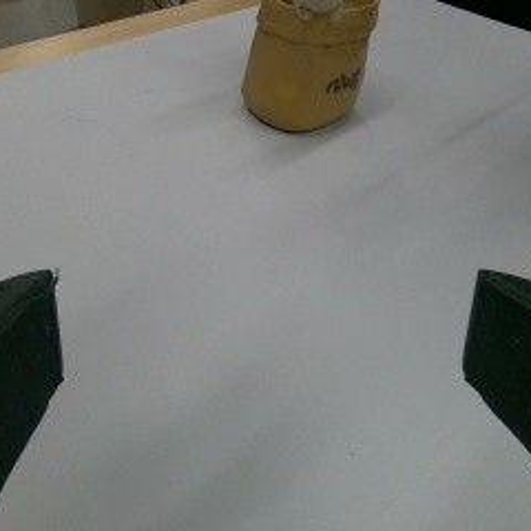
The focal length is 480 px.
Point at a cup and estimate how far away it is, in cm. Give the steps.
Pixel: (308, 76)
Edge pixels: (250, 48), (364, 73)
Size in the image = sqrt((364 - 250)^2 + (73 - 48)^2) = 117 px
True size: about 7.8 cm
Distance = focal length * true size / size in the image = 480 * 7.8 / 117 = 32.0 cm
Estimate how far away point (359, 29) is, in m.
0.293
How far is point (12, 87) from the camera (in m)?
0.361
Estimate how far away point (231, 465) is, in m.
0.172
